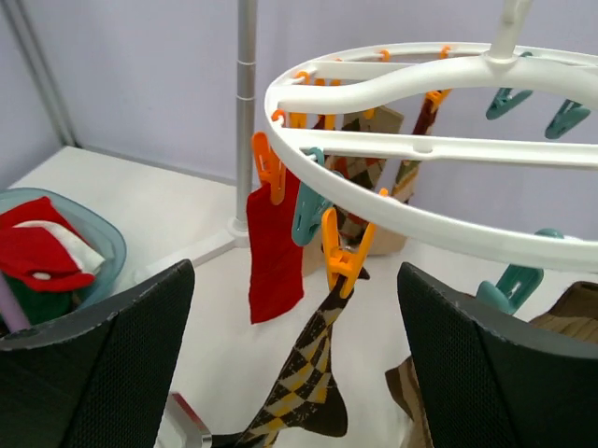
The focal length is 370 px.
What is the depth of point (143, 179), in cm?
70.4
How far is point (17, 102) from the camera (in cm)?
66.3
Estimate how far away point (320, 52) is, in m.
0.536
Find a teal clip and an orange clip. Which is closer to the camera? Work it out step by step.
Teal clip: at (519, 280), depth ≈ 18.6 cm
Orange clip: at (346, 263), depth ≈ 20.8 cm
Compare the depths: 18.6 < 20.8
Answer: teal clip
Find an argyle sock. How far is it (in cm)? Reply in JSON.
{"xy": [304, 400], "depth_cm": 27.7}
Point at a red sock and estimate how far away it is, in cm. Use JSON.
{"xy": [277, 280], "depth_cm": 39.2}
